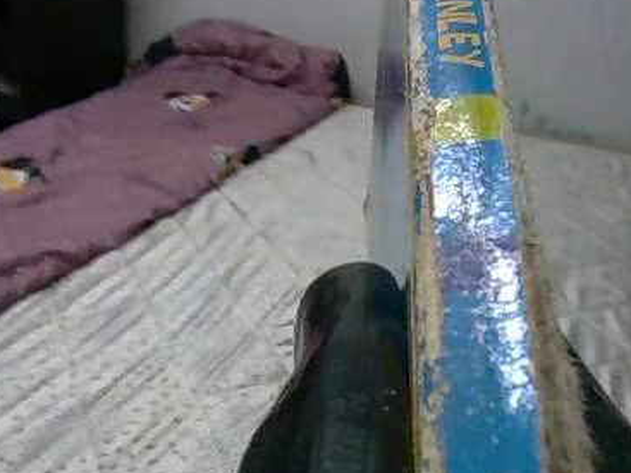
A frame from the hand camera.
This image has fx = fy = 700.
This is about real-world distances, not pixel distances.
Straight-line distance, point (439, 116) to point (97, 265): 87 cm.
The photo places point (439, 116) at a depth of 8 cm.
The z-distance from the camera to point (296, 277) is 89 cm.
